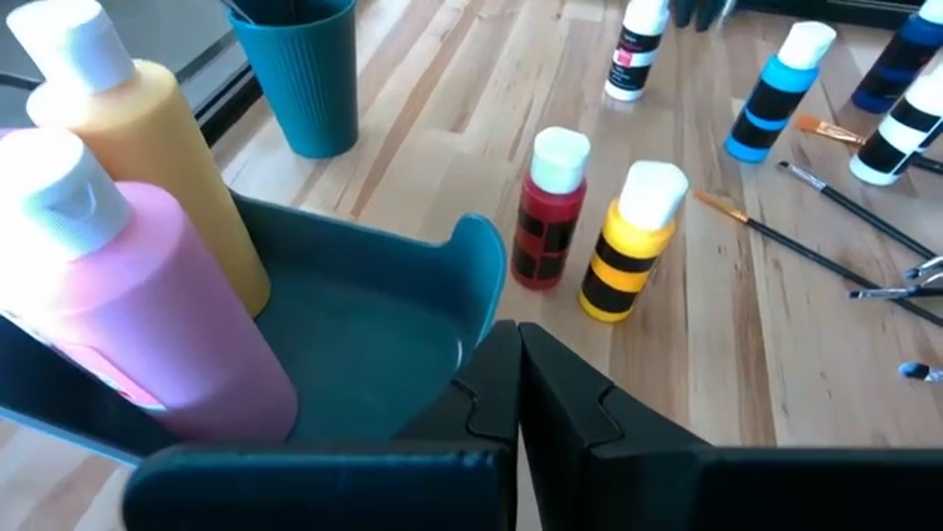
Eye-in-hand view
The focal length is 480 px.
Question: To move the white cap at <64, 204> onto the spot of the small red bottle at <554, 183> by the shortest path, which way does it go in the image, left or right?
Answer: right

Question: If the tall pink squeeze bottle at <115, 288> were slid straight up to the top edge of the photo, would it still be in the left half?
Answer: yes

Question: Told to pick the object farther left in the photo, which should the robot choose: the white cap at <64, 204> or the small red bottle at <554, 183>?
Answer: the white cap

Question: If a robot that mixes up left and right were told to grab the one on the right in this view, which of the small yellow bottle at <640, 214> or the tall pink squeeze bottle at <115, 288> would it grab?
Answer: the tall pink squeeze bottle

Question: If a cord tied at the lens exactly reached the tall pink squeeze bottle at <115, 288>, would it be too short for the small red bottle at <554, 183>?
Answer: yes

